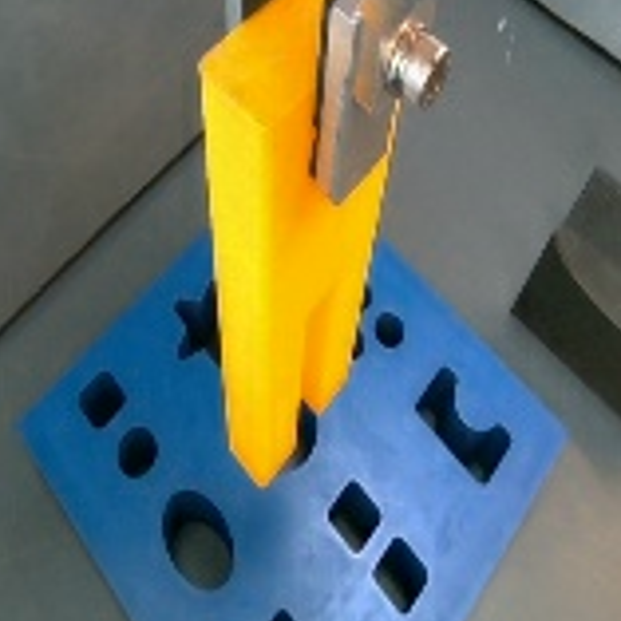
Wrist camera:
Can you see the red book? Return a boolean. false
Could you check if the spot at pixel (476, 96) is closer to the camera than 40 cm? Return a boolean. false
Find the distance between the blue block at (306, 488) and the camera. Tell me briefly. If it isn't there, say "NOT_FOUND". Along the camera's viewing axis, the blue block at (306, 488) is 35.3 cm out.
